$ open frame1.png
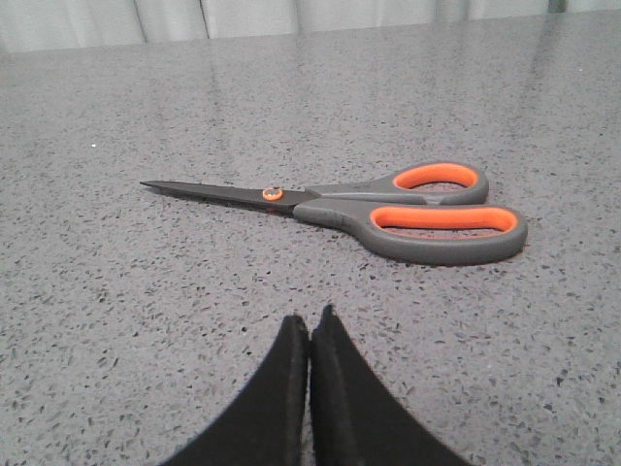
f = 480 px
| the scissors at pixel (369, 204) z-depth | 9.2 inches |
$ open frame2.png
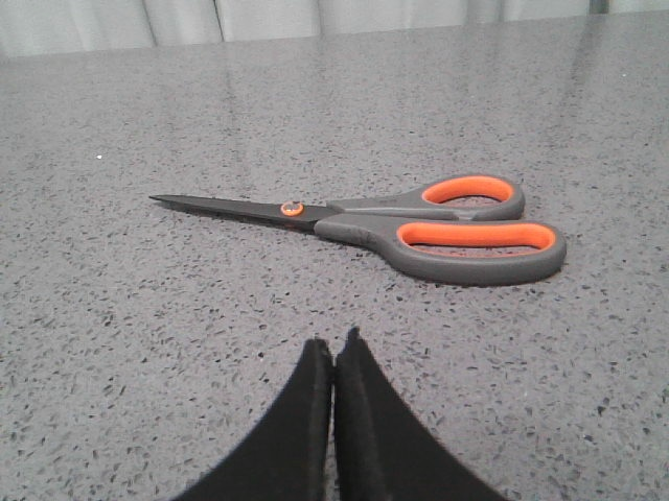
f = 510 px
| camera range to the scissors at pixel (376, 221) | 9.2 inches |
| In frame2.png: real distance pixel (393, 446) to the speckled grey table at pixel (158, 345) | 5.5 inches |
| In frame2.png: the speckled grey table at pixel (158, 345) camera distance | 7.5 inches |
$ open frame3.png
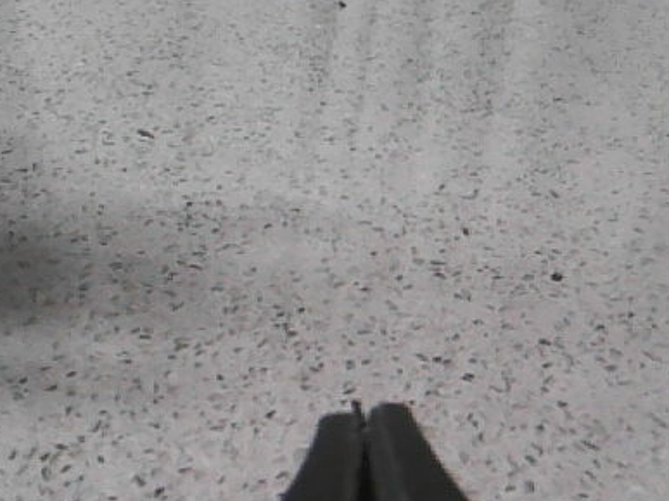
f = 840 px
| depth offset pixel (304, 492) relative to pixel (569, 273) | -4.9 inches |
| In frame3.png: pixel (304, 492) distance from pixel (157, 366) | 4.0 inches |
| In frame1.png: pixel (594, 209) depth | 9.3 inches |
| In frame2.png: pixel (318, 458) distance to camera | 2.8 inches |
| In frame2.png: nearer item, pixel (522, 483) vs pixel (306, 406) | Pixel (306, 406) |
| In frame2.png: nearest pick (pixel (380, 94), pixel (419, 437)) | Pixel (419, 437) |
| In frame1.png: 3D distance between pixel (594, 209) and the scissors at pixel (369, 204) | 4.3 inches |
